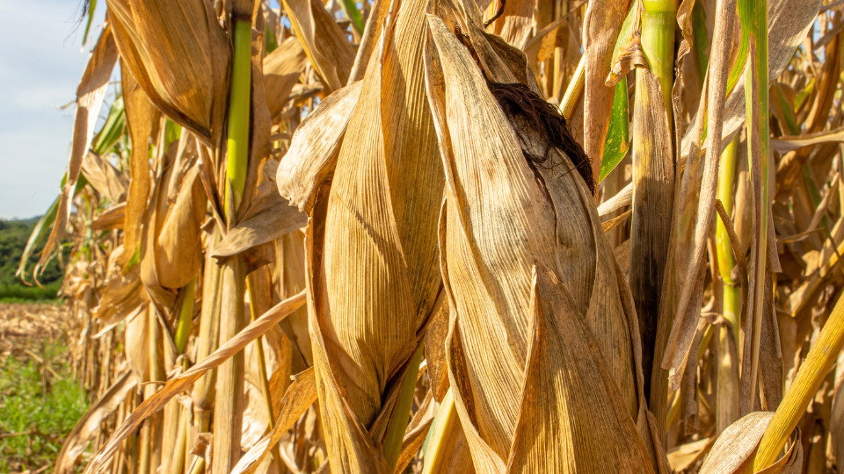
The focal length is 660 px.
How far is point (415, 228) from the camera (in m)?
0.347
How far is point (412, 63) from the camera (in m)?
0.340
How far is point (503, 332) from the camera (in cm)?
29.9
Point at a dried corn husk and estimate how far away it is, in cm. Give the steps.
Location: (82, 132)
Opposite edges: (36, 276), (108, 27)
Size in the image = sqrt((108 - 36)^2 + (276 - 27)^2) = 259 px
Real size ≈ 24.9 cm
Depth = focal length * real size / size in the image = 660 * 24.9 / 259 = 63.5 cm
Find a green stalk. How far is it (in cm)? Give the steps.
Location: (729, 298)
Opposite edges: (726, 427), (729, 145)
Size in the image = sqrt((729 - 726)^2 + (427 - 145)^2) = 282 px
Real size ≈ 28.0 cm
Depth = focal length * real size / size in the image = 660 * 28.0 / 282 = 65.5 cm
